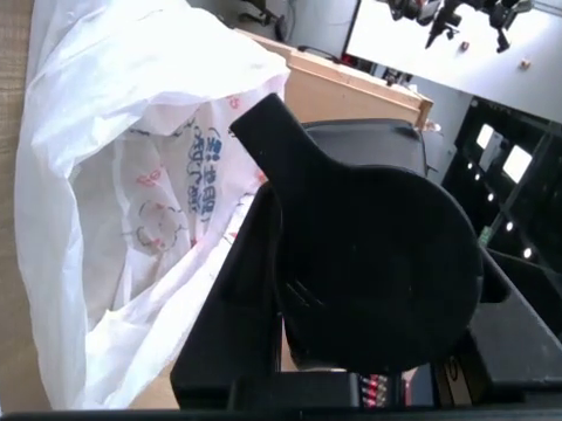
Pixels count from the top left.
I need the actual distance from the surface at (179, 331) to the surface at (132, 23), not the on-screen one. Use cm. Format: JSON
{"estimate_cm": 23.5}
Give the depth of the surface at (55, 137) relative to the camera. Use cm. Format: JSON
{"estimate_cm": 18.6}
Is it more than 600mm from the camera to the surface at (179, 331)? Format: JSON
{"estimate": false}
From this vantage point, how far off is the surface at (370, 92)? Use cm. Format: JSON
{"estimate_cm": 66.6}
